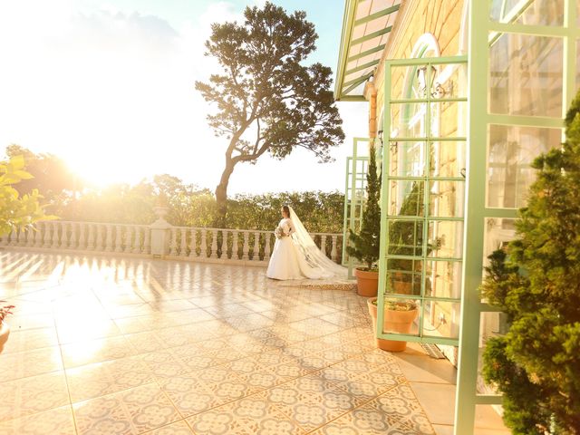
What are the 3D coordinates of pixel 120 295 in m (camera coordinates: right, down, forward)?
(-2.75, 1.27, 5.15)

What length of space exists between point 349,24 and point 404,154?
2.50 metres

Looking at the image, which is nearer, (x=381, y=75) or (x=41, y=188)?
(x=381, y=75)

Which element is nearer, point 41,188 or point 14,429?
point 14,429

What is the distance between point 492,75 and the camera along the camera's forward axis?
2.40 metres

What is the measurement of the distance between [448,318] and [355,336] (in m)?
1.02

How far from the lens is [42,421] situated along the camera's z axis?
196cm

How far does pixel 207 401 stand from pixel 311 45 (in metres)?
12.0

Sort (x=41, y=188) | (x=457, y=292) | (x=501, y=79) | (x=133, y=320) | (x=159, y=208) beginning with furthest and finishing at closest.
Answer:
(x=41, y=188) → (x=159, y=208) → (x=133, y=320) → (x=457, y=292) → (x=501, y=79)

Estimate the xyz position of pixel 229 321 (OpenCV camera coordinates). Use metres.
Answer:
(-0.77, 1.33, 4.08)

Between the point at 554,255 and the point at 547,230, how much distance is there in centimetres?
10

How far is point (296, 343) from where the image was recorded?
3.41m

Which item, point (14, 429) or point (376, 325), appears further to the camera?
point (376, 325)

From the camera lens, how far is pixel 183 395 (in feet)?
7.57

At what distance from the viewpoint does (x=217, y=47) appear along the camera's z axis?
1123cm

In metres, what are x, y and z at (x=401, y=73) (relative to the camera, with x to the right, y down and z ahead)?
(2.03, -2.62, 5.80)

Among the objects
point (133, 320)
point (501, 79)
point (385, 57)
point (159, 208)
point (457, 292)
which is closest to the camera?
point (501, 79)

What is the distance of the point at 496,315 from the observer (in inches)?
87.2

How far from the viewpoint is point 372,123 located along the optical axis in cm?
618

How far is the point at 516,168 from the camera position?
2148 mm

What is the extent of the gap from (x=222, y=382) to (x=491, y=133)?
2.74 meters

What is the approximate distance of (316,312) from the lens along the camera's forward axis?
15.4ft

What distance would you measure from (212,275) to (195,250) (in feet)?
7.87
